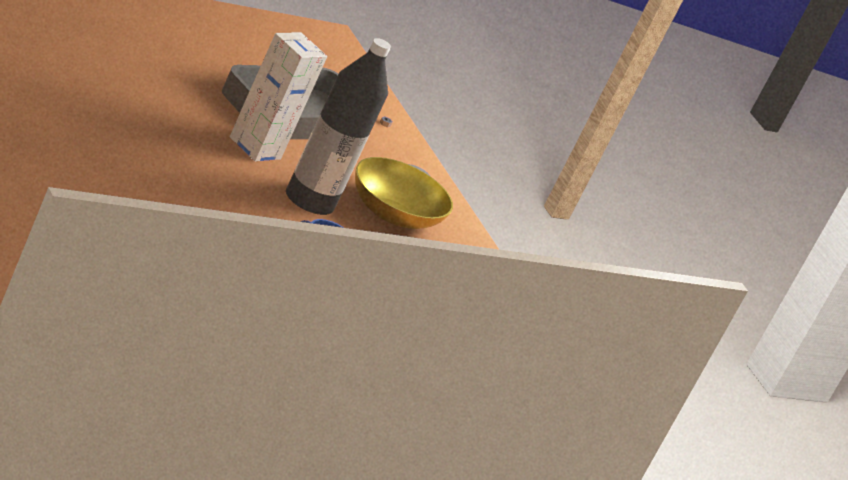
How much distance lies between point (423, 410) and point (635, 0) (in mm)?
3990

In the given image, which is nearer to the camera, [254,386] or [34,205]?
[254,386]

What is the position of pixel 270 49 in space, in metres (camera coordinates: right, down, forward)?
(-0.255, -0.317, 4.351)

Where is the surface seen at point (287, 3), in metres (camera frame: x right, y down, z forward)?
(-0.349, -0.604, 6.682)

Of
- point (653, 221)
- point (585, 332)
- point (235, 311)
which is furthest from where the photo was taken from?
point (653, 221)

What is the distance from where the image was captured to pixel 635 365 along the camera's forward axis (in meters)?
3.943

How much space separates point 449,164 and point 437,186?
5.890 ft

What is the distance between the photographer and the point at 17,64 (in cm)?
434.0

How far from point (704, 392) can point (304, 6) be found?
158.3 centimetres

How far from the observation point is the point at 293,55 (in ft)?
14.159

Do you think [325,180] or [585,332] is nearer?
[585,332]

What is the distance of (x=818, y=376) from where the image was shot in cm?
597.3

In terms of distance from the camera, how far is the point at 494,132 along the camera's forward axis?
257.54 inches

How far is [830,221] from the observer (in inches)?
230.10

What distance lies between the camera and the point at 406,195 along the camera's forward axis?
14.751 feet

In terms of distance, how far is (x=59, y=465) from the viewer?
361.3cm

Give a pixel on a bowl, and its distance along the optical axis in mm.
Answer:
[401,193], 4496 mm

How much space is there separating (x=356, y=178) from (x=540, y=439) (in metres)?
0.659
